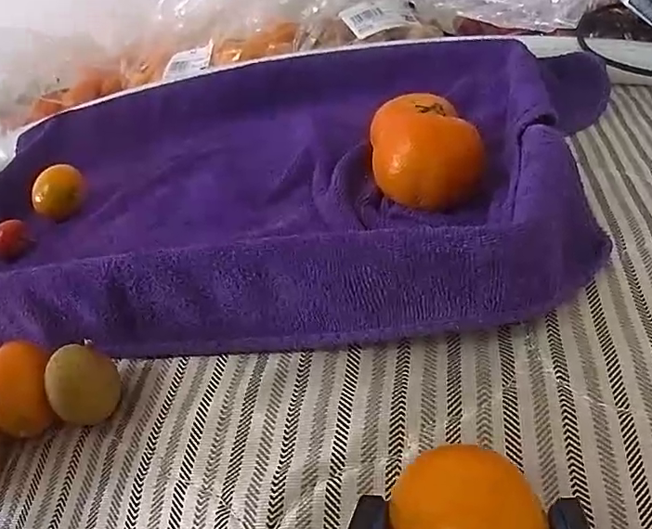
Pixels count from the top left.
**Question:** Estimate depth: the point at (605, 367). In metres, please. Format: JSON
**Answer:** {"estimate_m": 0.151}

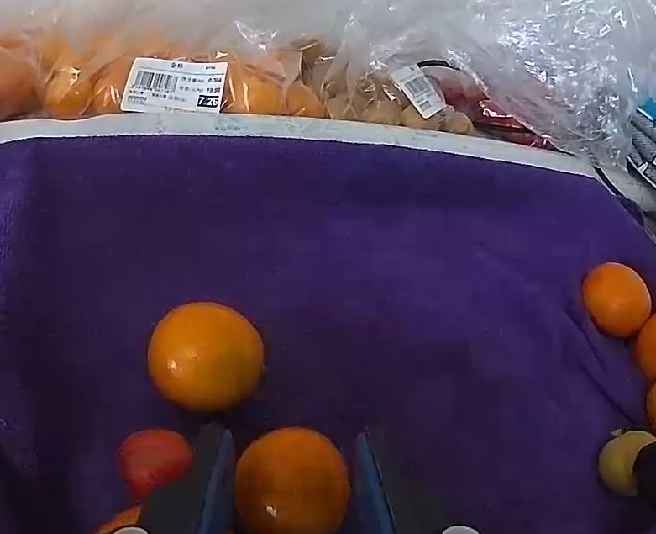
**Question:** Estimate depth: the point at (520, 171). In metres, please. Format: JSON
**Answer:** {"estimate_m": 0.285}

